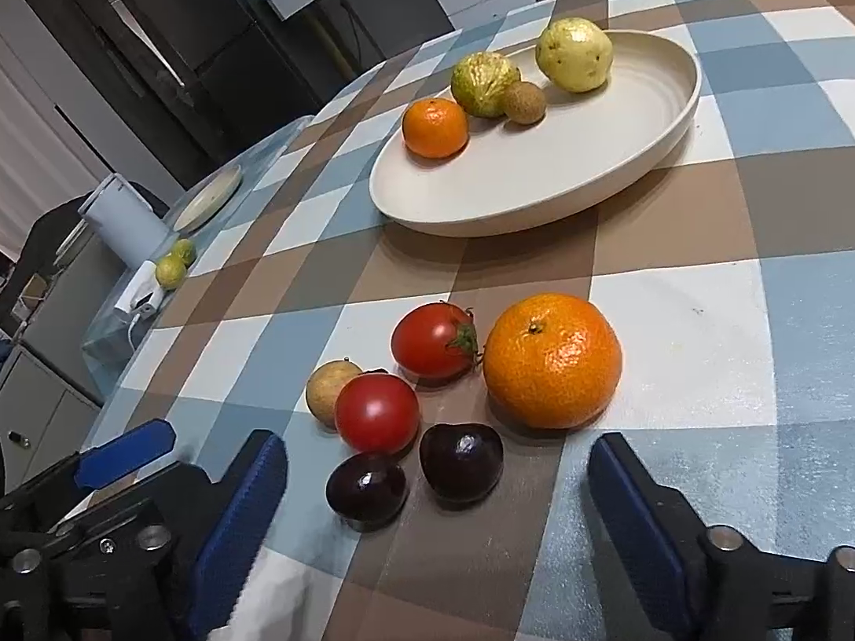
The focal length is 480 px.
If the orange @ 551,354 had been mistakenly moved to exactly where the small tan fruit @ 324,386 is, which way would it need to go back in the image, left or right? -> right
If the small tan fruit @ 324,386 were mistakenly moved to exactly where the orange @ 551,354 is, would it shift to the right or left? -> right
